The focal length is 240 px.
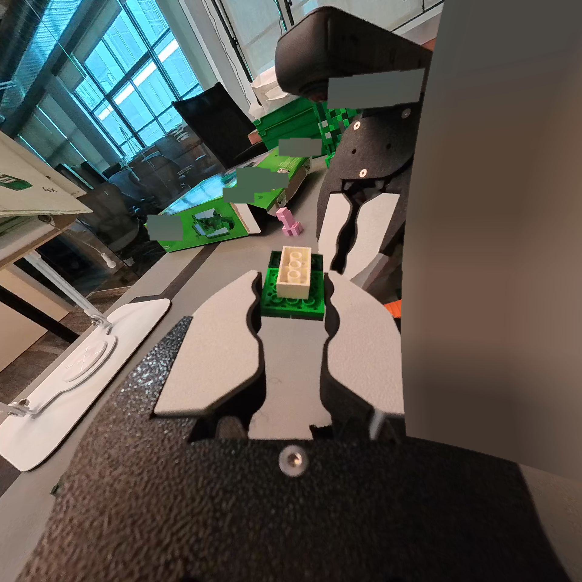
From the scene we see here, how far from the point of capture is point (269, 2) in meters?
3.06

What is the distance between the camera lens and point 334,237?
0.666ft

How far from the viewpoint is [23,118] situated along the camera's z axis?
4.25 m

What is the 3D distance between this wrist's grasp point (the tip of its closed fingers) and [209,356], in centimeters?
7.7

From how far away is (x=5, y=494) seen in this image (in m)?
0.23

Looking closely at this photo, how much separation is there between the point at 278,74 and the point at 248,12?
15.316ft

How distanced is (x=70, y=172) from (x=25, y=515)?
18.601ft

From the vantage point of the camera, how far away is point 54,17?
316.5 centimetres

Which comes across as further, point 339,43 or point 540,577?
point 339,43

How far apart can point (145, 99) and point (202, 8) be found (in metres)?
1.81

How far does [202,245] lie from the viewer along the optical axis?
506mm

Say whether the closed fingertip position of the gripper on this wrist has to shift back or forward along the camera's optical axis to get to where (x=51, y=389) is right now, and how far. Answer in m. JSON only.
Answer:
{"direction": "forward", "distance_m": 0.177}

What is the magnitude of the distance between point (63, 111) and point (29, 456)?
656.6 centimetres

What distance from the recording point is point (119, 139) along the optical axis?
476.7 centimetres

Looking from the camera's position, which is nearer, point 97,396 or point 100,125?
point 97,396

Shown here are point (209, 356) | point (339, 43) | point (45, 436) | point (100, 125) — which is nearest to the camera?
point (209, 356)

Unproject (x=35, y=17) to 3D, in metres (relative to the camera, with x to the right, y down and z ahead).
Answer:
(-3.232, -3.466, 3.090)

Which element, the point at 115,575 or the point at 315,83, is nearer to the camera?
the point at 115,575

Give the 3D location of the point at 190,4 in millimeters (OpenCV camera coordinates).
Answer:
(-1250, -3552, 3029)

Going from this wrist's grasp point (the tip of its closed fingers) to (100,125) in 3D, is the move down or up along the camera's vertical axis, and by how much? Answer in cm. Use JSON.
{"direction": "up", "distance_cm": 311.4}

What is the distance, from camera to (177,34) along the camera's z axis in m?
3.26

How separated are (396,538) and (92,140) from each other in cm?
667.8

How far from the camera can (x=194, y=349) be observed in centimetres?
8.0

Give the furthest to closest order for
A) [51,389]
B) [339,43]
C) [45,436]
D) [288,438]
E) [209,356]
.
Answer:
1. [51,389]
2. [45,436]
3. [288,438]
4. [339,43]
5. [209,356]

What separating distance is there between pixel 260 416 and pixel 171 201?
12.118 feet

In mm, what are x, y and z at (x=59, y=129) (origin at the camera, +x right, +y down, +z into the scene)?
(-4237, -2964, 4476)

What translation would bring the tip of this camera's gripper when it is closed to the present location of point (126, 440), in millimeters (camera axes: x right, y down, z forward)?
(-38, 43, -88)
